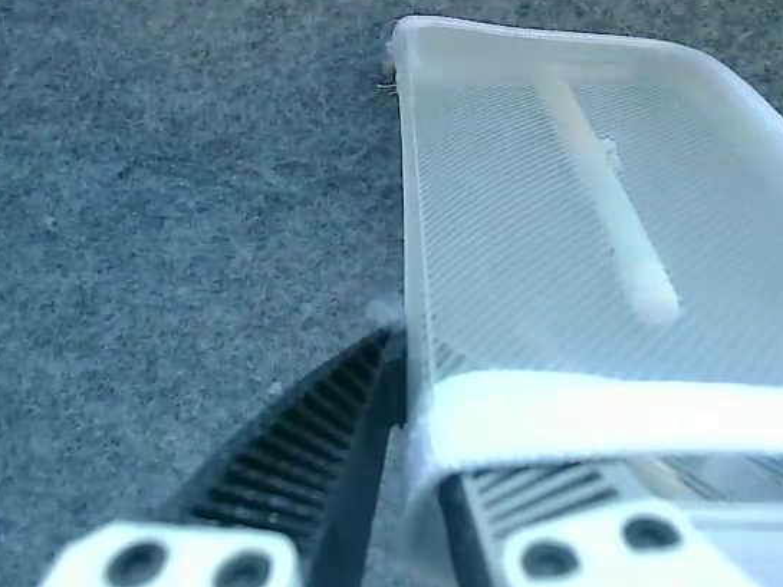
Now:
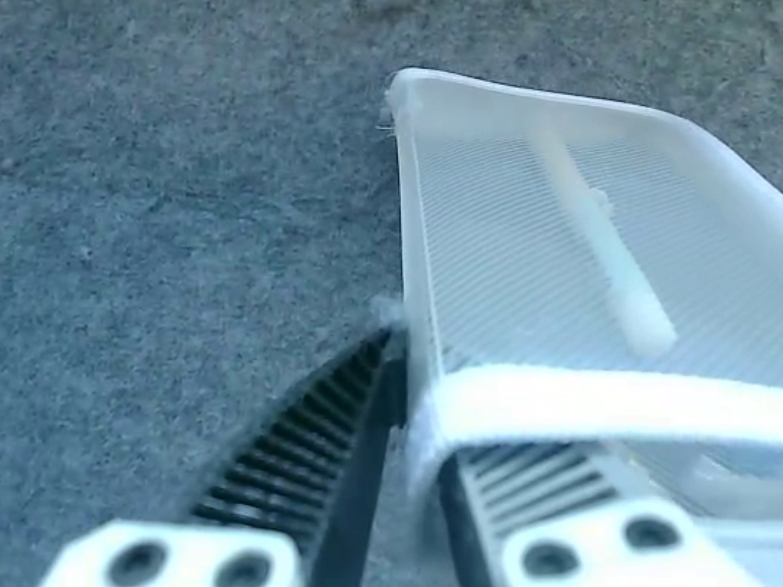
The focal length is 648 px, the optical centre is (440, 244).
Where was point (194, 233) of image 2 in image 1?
[168, 201]
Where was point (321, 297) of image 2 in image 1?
[306, 271]
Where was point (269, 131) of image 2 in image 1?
[247, 88]
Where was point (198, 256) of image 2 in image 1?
[173, 226]
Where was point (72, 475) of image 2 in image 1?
[42, 463]
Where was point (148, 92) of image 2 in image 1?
[114, 46]
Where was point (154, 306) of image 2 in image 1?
[126, 281]
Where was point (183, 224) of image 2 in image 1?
[155, 192]
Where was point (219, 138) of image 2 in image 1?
[192, 96]
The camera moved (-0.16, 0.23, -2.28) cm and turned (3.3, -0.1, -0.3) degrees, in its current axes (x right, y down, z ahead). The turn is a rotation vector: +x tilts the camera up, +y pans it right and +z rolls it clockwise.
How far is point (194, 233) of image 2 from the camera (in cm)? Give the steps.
Same point in image 1: (168, 201)
Lens distortion: small
With the camera's turn undone = (168, 201) rotated by (-3.3, 0.1, 0.3) degrees = (170, 237)
Parallax in x = 170 − 194 = -24 px
Pixels from centre = 170 − 440 = -270 px
Depth = (focal length × move right − pixels from centre × move ahead) / parallax = (648 × (-0.16) − (-270) × (-2.28)) / (-24) = (-103.68 − 615.6) / (-24) = -719.28 / (-24) = 30.0 cm
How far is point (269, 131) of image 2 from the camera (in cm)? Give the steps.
Same point in image 1: (247, 88)
Lens distortion: small
With the camera's turn undone = (247, 88) rotated by (-3.3, 0.1, 0.3) degrees = (251, 126)
Parallax in x = 251 − 269 = -18 px
Pixels from centre = 251 − 440 = -189 px
Depth = (focal length × move right − pixels from centre × move ahead) / parallax = (648 × (-0.16) − (-189) × (-2.28)) / (-18) = (-103.68 − 430.92) / (-18) = -534.6 / (-18) = 29.7 cm
